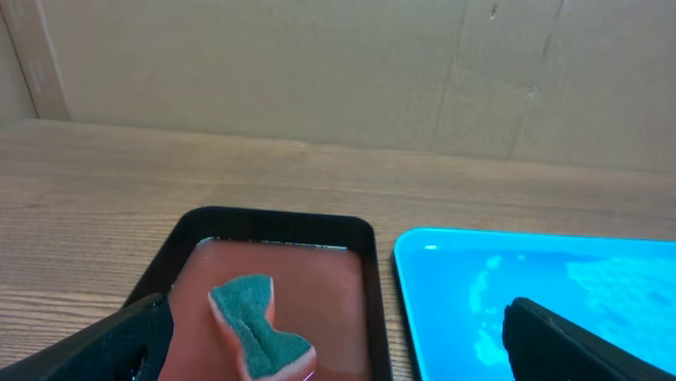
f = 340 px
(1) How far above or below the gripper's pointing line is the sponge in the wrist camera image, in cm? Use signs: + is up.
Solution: -12.5
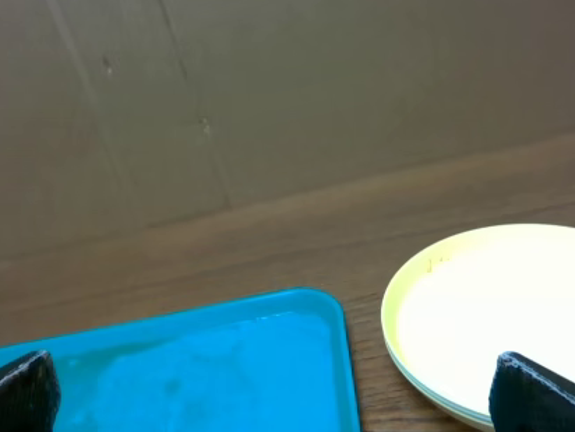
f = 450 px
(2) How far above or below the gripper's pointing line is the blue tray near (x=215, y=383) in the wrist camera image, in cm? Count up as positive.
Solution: -19.6
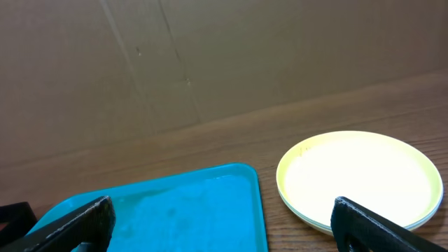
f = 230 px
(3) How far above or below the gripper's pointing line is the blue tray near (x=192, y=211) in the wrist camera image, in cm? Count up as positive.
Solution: -19.4
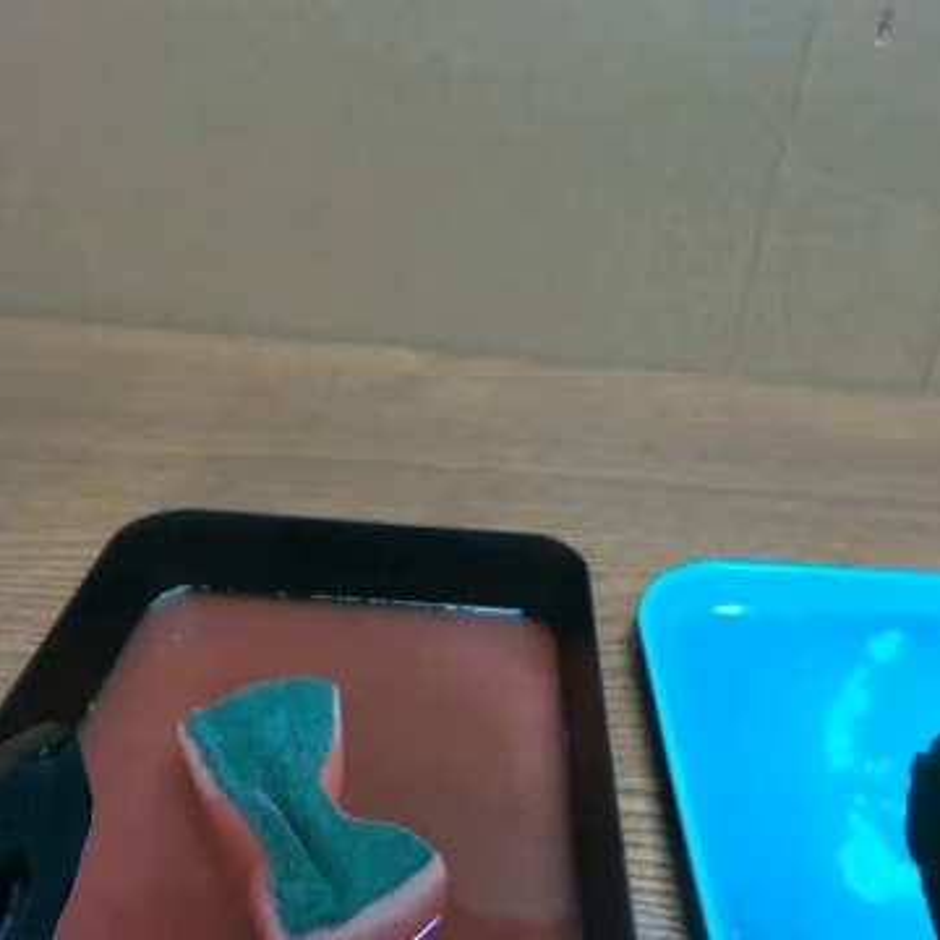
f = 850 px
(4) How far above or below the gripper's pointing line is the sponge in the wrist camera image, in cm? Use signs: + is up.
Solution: -12.5
